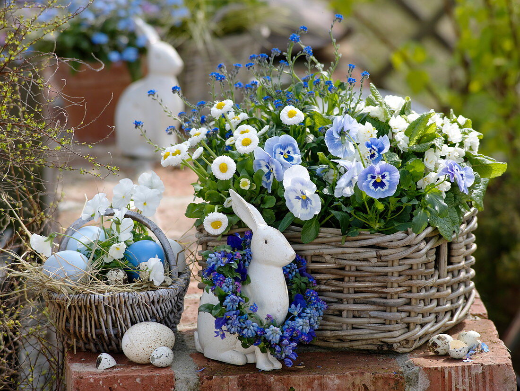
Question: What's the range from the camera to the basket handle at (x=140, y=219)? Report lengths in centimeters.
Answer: 111.9 centimeters

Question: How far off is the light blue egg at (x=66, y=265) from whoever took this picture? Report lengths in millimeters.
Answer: 1059 millimeters

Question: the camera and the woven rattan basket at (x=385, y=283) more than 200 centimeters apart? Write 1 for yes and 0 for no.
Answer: 0

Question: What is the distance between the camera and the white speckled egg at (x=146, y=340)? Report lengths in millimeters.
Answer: 1039 millimeters

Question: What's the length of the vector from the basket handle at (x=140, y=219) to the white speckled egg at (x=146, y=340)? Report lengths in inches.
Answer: 6.4 inches

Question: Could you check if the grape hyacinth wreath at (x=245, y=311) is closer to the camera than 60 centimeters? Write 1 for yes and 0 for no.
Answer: 0

